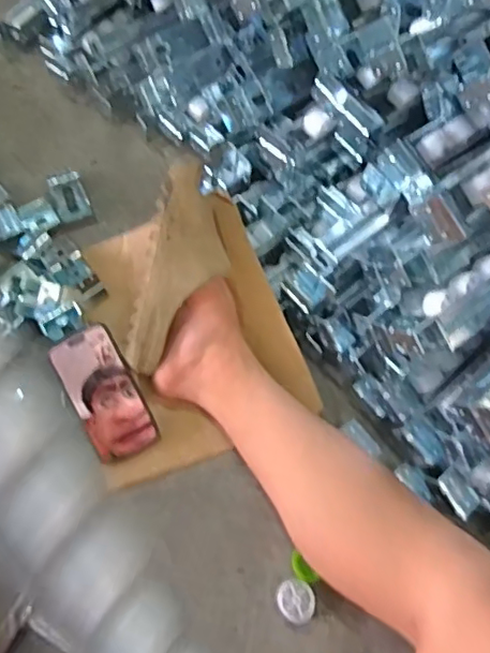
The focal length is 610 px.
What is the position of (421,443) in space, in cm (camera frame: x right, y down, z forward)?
(18.5, 11.6, 68.5)

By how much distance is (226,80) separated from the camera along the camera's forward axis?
0.756 meters

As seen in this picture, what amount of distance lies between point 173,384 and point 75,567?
0.448m

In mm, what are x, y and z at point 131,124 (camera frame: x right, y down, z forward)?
(-177, -315, 896)

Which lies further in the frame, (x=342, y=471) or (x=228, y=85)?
(x=228, y=85)

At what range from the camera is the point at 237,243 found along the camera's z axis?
73.8 cm

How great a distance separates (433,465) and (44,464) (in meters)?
0.514

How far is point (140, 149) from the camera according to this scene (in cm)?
89.3

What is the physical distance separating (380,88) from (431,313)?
27.0cm

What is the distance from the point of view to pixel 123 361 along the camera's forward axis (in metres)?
0.704

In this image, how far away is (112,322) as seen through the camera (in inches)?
31.33

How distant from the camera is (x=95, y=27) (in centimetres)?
93.3

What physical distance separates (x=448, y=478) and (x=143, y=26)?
2.450 feet

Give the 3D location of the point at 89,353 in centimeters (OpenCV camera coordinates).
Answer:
(-17.6, 2.5, 69.1)

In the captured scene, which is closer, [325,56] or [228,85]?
[325,56]

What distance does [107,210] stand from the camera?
0.872 metres

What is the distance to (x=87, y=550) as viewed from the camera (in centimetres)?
27.1

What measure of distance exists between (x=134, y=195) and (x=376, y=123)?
0.388 m

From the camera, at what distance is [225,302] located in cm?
70.1

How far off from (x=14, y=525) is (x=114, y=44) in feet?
2.638
